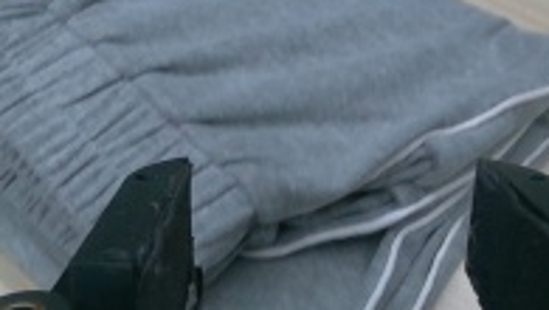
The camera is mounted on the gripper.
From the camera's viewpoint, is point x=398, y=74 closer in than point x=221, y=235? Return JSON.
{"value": false}

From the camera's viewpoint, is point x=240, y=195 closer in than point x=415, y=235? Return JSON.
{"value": true}

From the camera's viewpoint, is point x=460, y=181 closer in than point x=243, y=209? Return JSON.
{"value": false}

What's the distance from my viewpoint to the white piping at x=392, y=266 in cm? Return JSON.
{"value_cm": 20.2}

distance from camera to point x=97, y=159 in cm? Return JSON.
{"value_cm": 19.2}

